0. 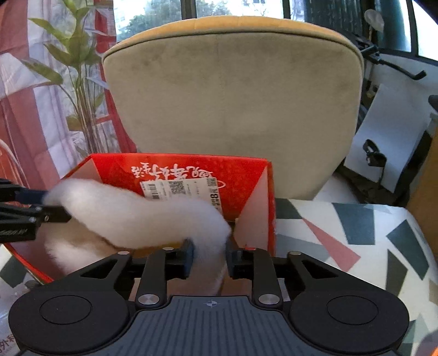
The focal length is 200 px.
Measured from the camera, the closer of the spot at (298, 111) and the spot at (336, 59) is the spot at (336, 59).
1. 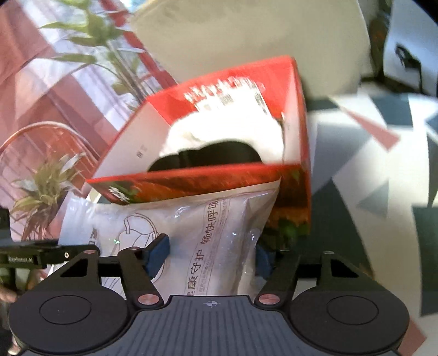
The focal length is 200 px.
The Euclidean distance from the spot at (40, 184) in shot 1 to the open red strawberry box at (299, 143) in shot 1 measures six hundred six millimetres.
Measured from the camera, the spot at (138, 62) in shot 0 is two hundred thirty-three millimetres away.
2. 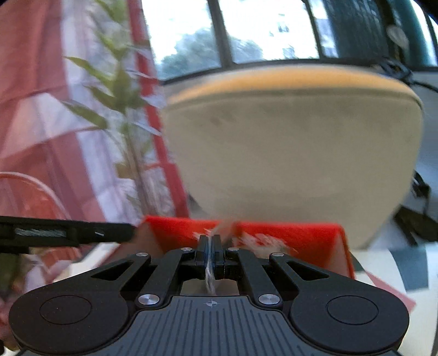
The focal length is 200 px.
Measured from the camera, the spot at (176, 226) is three hundred twenty-four millimetres away.
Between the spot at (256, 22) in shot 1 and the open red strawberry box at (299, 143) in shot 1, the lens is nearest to the open red strawberry box at (299, 143) in shot 1.
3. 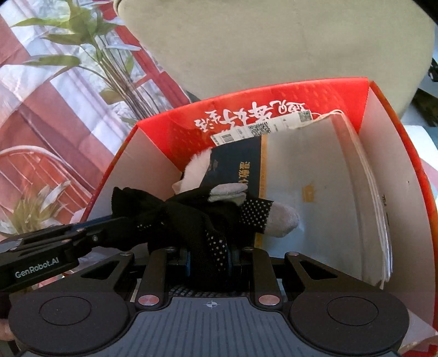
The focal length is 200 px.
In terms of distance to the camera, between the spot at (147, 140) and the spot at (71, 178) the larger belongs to the spot at (71, 178).
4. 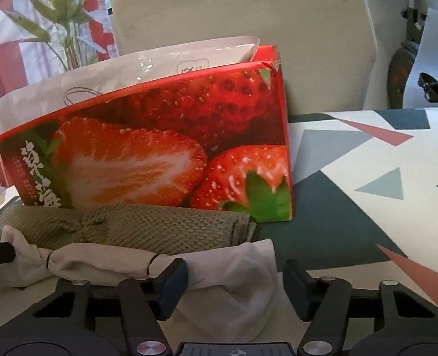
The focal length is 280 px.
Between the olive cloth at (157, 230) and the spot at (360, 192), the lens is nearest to the olive cloth at (157, 230).
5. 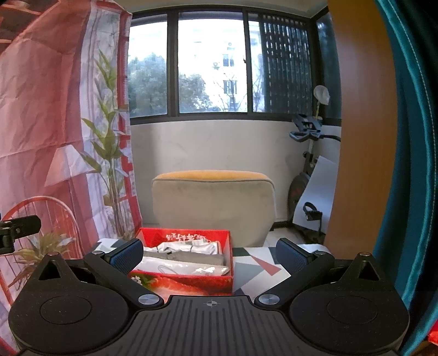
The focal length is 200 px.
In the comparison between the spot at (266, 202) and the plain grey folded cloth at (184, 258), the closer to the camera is the plain grey folded cloth at (184, 258).
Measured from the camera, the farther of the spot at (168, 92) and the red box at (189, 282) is the spot at (168, 92).
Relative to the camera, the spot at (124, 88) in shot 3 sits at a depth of five hundred thirty-five millimetres.
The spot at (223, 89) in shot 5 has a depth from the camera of one thousand eight hundred forty-four millimetres.
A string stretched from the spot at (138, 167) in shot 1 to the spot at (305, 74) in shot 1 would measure three hundred eighty-two millimetres.
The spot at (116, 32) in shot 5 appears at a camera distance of seven hundred forty-nine millimetres.
